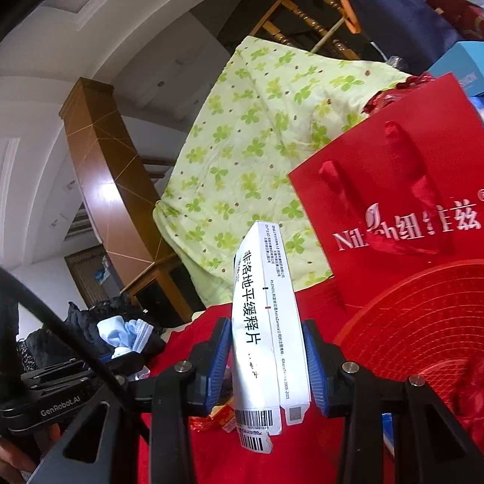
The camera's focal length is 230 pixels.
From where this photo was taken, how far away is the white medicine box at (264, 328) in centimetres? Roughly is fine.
11
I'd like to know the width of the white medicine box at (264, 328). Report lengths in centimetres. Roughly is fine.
3
